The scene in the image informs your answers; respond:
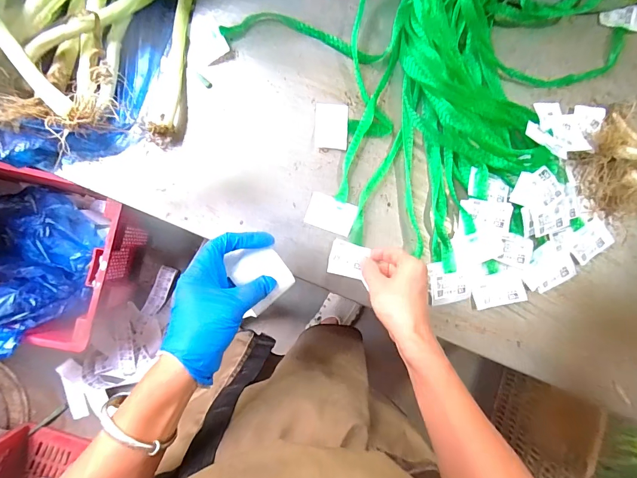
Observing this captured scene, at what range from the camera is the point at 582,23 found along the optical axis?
0.508 metres

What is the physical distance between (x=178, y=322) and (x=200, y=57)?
331mm

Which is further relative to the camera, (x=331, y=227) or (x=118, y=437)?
(x=331, y=227)

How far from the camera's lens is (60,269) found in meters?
1.040

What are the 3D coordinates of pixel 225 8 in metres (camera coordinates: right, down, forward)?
(-0.120, -0.298, 0.459)

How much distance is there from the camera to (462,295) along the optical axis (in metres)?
0.457

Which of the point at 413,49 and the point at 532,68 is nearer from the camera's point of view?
the point at 413,49

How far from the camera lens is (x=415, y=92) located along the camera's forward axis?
0.460 meters

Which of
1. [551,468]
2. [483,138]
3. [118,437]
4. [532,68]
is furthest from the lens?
[551,468]

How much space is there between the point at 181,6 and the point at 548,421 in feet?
4.468

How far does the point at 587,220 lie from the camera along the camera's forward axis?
18.96 inches

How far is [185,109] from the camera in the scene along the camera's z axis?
0.444 m

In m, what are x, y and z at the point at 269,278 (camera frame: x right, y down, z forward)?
(-0.048, 0.039, 0.349)

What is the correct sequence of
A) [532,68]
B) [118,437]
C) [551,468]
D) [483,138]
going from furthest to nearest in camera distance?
[551,468]
[532,68]
[483,138]
[118,437]

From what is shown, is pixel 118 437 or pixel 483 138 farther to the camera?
pixel 483 138

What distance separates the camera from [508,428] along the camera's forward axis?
1.203 meters

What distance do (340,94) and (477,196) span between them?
0.217m

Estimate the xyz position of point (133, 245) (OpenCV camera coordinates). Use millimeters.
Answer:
(-614, 23, 1181)

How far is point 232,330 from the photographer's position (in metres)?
0.307

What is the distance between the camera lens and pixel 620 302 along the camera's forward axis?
49.2 centimetres

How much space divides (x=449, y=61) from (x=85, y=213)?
1.168 m

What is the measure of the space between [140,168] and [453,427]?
442 mm

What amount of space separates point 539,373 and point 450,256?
20.8 centimetres
